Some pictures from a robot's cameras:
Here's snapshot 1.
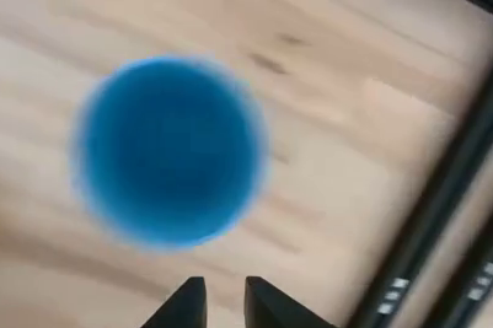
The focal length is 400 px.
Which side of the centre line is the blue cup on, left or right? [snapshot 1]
left
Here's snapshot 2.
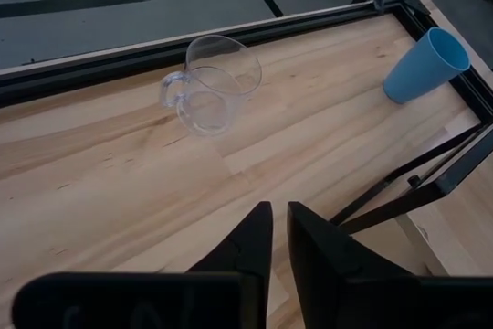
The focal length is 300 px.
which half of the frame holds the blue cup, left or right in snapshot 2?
right
